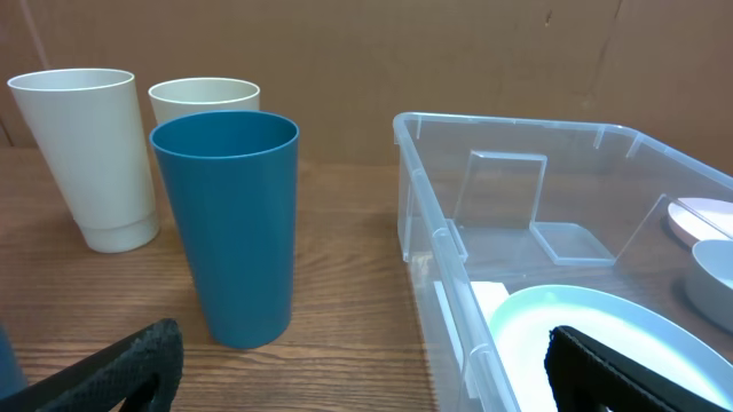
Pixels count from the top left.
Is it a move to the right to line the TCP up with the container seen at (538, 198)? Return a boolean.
True
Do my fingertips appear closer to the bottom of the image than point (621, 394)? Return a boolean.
False.
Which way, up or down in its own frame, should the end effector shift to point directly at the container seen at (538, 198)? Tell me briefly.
It's down.
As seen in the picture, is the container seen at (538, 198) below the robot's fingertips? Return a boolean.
False.
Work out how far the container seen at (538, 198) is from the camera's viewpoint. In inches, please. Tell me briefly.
18.1 inches, roughly.
